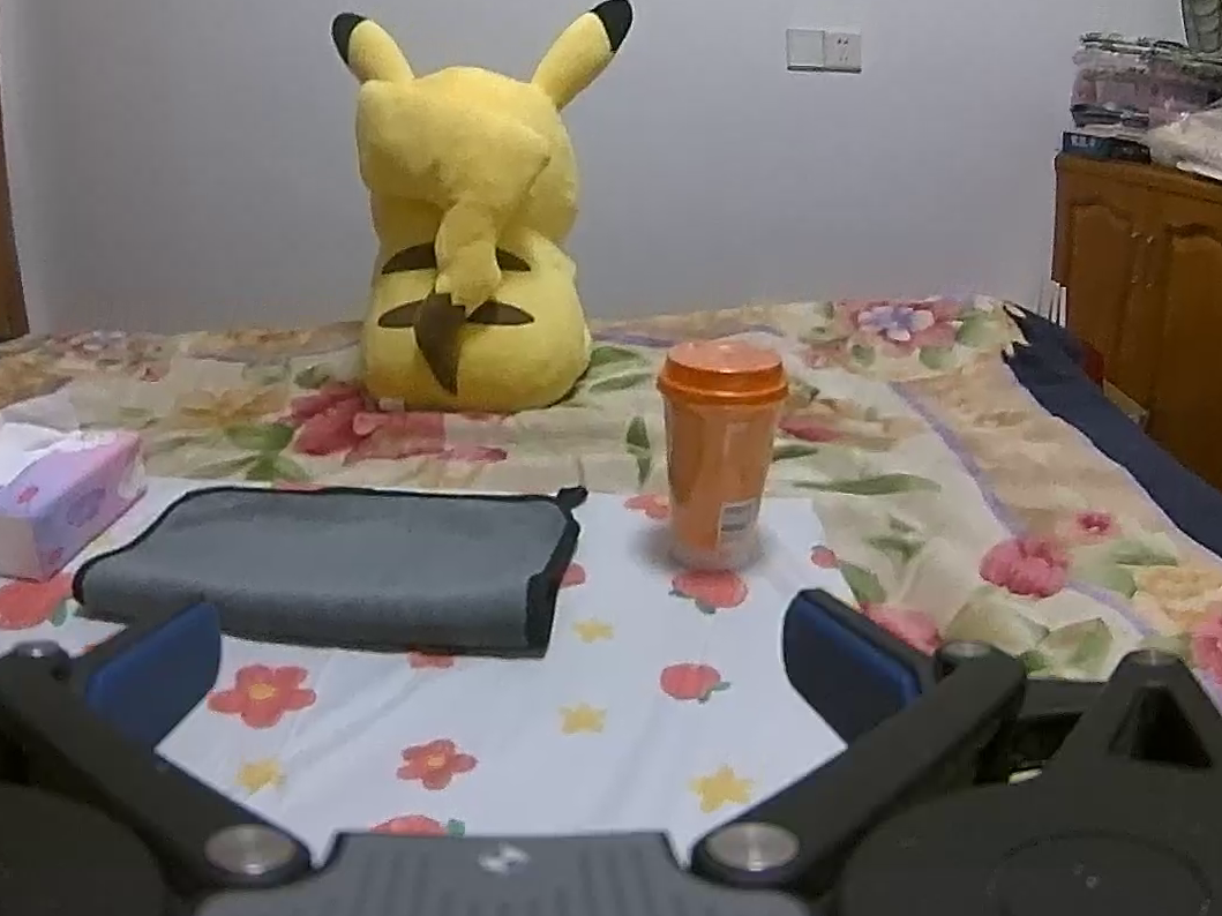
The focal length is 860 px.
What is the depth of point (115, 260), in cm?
195.4
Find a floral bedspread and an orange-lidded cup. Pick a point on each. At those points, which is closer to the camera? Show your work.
Floral bedspread: pixel (973, 518), depth ≈ 60.2 cm
Orange-lidded cup: pixel (722, 388), depth ≈ 49.1 cm
Compare the depths: 49.1 < 60.2
Closer: orange-lidded cup
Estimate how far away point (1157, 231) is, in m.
1.263
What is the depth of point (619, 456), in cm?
74.8
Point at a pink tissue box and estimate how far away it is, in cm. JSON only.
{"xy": [24, 528], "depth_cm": 50.9}
